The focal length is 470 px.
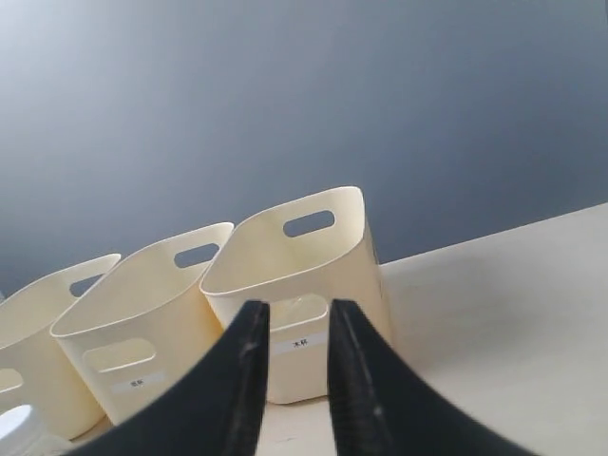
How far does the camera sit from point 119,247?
1.09 meters

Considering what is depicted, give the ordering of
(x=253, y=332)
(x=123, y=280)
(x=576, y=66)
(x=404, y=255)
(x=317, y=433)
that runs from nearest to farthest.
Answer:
1. (x=253, y=332)
2. (x=317, y=433)
3. (x=123, y=280)
4. (x=576, y=66)
5. (x=404, y=255)

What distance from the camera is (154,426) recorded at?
65 millimetres

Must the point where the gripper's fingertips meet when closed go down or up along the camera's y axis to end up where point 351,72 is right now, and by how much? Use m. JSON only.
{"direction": "up", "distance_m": 0.291}

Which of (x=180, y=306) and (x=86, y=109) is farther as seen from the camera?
(x=86, y=109)

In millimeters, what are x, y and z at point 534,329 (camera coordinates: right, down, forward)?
(228, 119, 465)

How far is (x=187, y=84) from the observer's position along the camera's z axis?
0.94 m

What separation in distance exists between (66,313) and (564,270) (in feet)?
1.88

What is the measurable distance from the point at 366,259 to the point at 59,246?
90.4 centimetres

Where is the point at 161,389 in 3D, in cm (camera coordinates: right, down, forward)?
(-14.8, 19.1, 49.5)

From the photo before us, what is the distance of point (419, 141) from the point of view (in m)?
0.93

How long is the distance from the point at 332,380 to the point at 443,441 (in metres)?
0.05

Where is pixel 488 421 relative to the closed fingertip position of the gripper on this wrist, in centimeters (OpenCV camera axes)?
(15.1, 14.1, 26.3)

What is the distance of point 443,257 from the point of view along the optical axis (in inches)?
26.05

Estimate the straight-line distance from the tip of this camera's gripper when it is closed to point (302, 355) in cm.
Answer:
35.6

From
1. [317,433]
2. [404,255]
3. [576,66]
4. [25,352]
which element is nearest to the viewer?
[317,433]

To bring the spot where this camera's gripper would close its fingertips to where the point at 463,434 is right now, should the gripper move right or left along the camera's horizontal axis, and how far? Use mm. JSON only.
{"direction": "right", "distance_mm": 22}

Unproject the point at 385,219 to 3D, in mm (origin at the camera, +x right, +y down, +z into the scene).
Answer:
(176, 25, 999)

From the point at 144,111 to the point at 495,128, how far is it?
2.293ft

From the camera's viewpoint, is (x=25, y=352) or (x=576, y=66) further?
(x=576, y=66)

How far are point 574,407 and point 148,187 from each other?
2.888 ft

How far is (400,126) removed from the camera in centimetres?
92.7

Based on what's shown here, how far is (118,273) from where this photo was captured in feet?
2.13

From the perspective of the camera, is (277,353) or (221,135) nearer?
(277,353)

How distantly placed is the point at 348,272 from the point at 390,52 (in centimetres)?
58.4

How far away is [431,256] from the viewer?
67.7 centimetres

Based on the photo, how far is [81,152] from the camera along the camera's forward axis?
1015 millimetres
